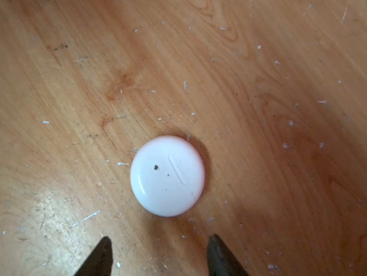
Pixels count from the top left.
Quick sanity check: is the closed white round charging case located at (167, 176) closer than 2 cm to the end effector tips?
Nope.
